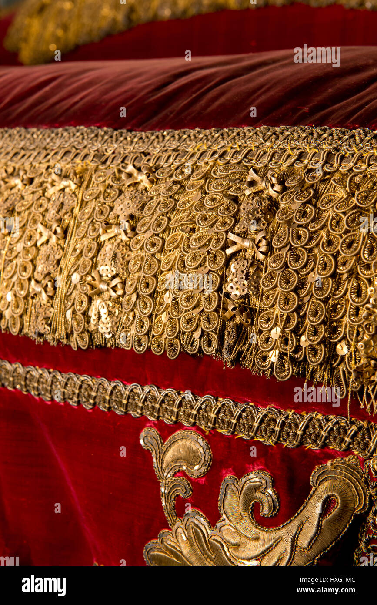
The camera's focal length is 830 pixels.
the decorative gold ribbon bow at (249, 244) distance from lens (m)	0.61
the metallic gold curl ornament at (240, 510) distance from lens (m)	0.63
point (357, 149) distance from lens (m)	0.61
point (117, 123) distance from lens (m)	0.78
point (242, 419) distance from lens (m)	0.62
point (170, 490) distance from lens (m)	0.66
